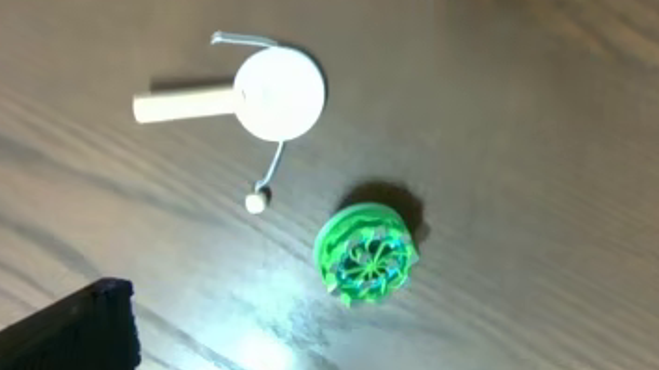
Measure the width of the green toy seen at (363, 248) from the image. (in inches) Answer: roughly 1.9 in
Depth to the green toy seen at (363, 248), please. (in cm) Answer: The depth is 30.7 cm.
